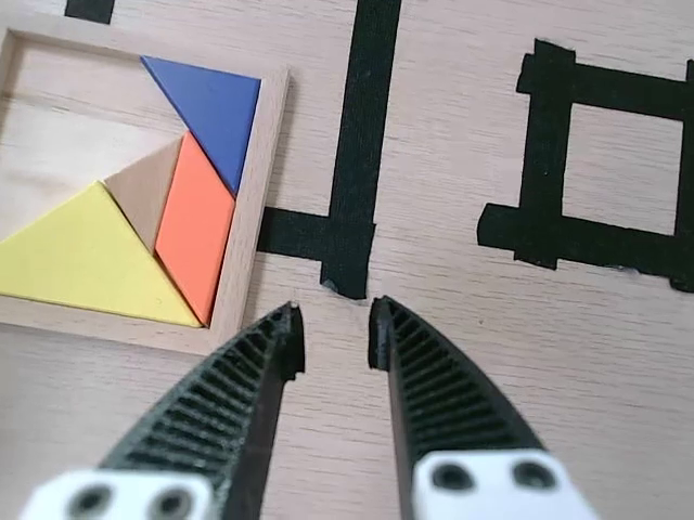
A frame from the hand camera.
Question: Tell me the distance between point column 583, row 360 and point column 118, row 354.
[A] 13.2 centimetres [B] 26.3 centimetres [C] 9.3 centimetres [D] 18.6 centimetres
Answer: D

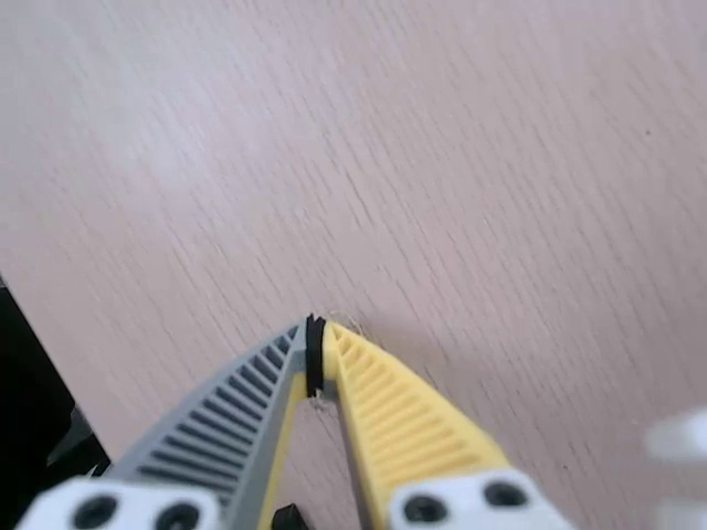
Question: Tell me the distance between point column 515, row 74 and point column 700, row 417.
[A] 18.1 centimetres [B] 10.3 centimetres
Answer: B

